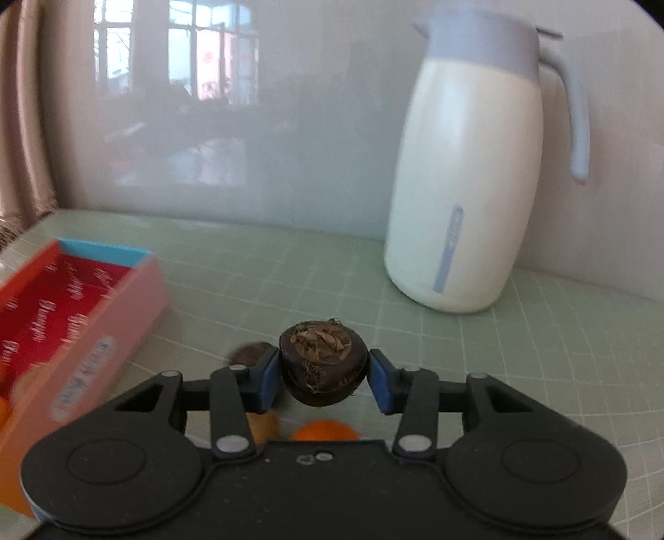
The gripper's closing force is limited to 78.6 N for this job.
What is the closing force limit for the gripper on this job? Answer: The closing force limit is 78.6 N.
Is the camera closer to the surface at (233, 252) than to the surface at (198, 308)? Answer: No.
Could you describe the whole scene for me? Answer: A table with a pale green, grid-patterned cover stands against a shiny, light-coloured wall that reflects a window. A white jug with a grey-blue lid and handle stands at the back right, and an open box with a red patterned inside sits at the left beside a curtain. In front, a black gripper pinches a dark round object, with a few other roundish items, one of them bright orange, partly hidden behind it.
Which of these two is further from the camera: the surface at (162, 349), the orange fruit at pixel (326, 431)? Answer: The surface at (162, 349).
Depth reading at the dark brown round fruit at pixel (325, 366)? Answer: 4.4 in.
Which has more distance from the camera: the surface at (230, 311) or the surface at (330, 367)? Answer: The surface at (230, 311).
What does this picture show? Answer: A black two-fingered gripper holds a dark brown, round, fruit-like object above a table with a pale green gridded cover, with a white jug and a colourful box nearby.
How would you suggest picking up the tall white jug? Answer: Grip it firmly by its side handle and keep it upright in case there is liquid inside.
